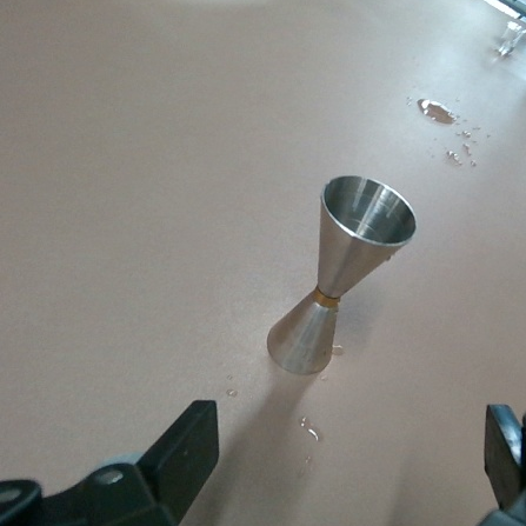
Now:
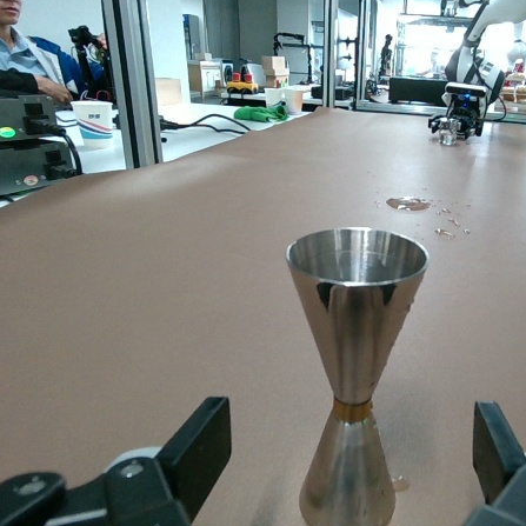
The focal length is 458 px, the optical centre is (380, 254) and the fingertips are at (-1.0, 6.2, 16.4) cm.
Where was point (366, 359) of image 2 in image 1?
[348, 277]
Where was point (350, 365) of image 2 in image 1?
[335, 274]
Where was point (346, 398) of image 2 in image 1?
[324, 290]
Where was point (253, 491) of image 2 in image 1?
[237, 318]
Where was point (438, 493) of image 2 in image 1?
[359, 366]
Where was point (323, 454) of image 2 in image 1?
[294, 316]
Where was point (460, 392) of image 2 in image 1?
[404, 304]
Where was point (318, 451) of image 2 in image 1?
[291, 312]
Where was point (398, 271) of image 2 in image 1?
[394, 225]
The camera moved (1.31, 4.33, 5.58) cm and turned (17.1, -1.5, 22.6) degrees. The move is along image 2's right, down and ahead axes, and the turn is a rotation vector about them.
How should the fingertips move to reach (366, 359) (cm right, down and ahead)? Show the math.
Same point in image 1: (348, 277)
Lens distortion: small
Corrected for the turn = (348, 277) rotated by (-17.1, 1.5, -22.6) degrees = (398, 426)
Shift in y = 426 − 359 = 67 px
Pixels from centre = 426 − 254 = 172 px
Depth = (focal length × move down − pixels from centre × move ahead) ÷ shift = (458 × 4.33 − 172 × 5.58) ÷ 67 = (1983.14 − 959.76) ÷ 67 = 1023.38 ÷ 67 = 15.3 cm
Right of the camera = (x − centre x) × depth ÷ focal length = (366 − 380) × 15.3 ÷ 458 = -0.5 cm
Down from the camera = (y − centre y) × depth ÷ focal length = (359 − 254) × 15.3 ÷ 458 = 3.5 cm
Offset = (right, down, depth) − fingertips = (-0.5, 3.5, 15.3) − (-1.0, 6.2, 16.4) = (0.5, -2.7, -1.1) cm
Between the fingers? no
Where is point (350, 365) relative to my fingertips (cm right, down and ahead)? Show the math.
Same point in image 1: (335, 274)
Lens distortion: small
Corrected for the turn = (335, 274) rotated by (-17.1, 1.5, -22.6) degrees = (384, 428)
Shift in y = 428 − 365 = 63 px
Pixels from centre = 428 − 254 = 174 px
Depth = (focal length × move down − pixels from centre × move ahead) ÷ shift = (458 × 4.33 − 174 × 5.58) ÷ 63 = (1983.14 − 970.92) ÷ 63 = 1012.22 ÷ 63 = 16.1 cm
Right of the camera = (x − centre x) × depth ÷ focal length = (350 − 380) × 16.1 ÷ 458 = -1.1 cm
Down from the camera = (y − centre y) × depth ÷ focal length = (365 − 254) × 16.1 ÷ 458 = 3.9 cm
Offset = (right, down, depth) − fingertips = (-1.1, 3.9, 16.1) − (-1.0, 6.2, 16.4) = (-0.1, -2.3, -0.3) cm
Between the fingers? no
